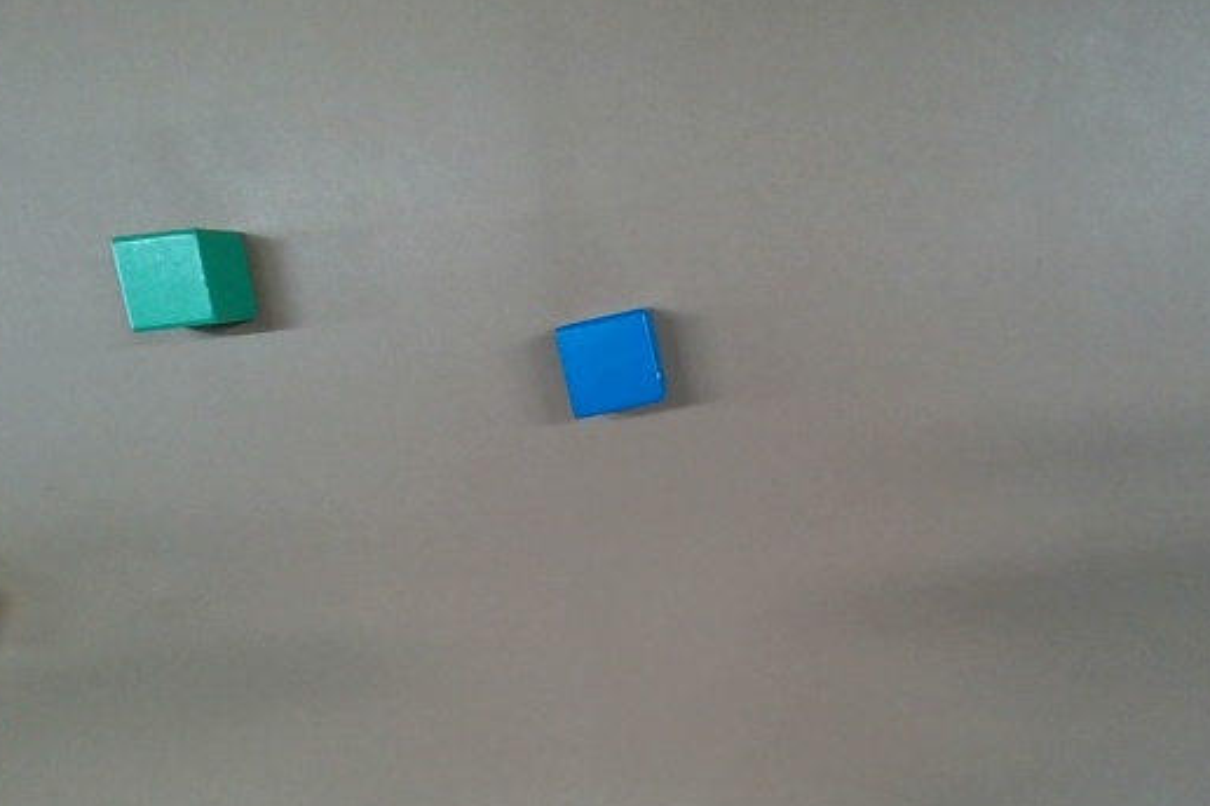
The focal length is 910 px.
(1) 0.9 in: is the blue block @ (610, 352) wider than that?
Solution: yes
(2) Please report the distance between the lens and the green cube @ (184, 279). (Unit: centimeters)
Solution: It's 48.1 cm away.
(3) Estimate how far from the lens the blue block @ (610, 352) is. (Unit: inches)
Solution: Maybe 18.9 in.
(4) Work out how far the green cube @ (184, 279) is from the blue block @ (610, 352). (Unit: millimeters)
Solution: They're about 232 mm apart.
